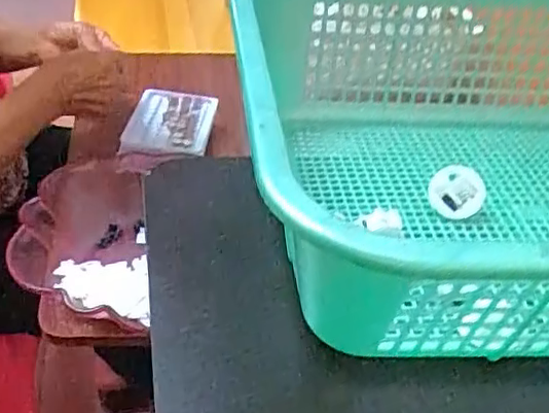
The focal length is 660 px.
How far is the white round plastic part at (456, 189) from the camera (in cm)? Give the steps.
Edge pixels: (427, 192), (486, 192)
Actual size: about 3.6 cm
Size in the image = 486 - 427 = 59 px
Depth = focal length * actual size / size in the image = 660 * 3.6 / 59 = 40.3 cm
